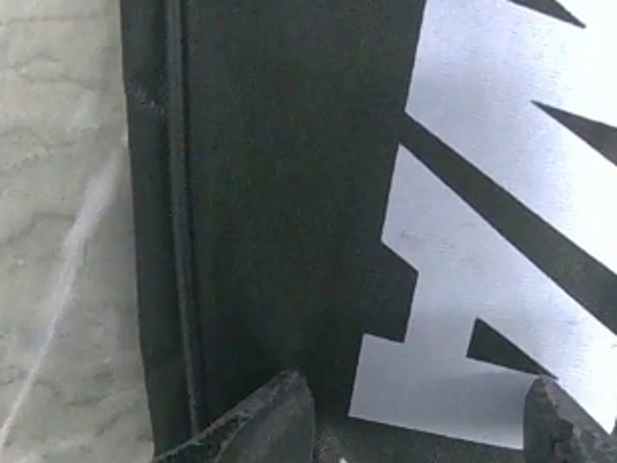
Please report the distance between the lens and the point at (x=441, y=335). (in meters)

0.14 m

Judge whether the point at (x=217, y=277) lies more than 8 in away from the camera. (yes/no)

no

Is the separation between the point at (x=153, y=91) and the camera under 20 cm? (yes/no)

yes

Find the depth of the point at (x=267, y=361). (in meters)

0.14 m

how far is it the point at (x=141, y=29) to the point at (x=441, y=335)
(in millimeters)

65 mm

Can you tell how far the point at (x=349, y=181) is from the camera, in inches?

5 in

